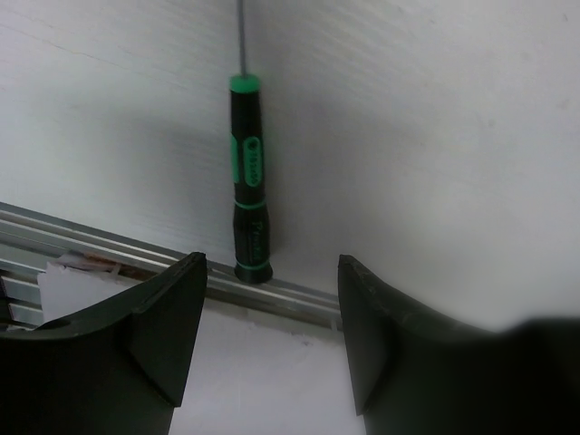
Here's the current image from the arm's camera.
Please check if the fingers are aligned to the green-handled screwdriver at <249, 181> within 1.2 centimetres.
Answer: Nope.
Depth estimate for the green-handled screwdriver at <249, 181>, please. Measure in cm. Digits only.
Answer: 14.1
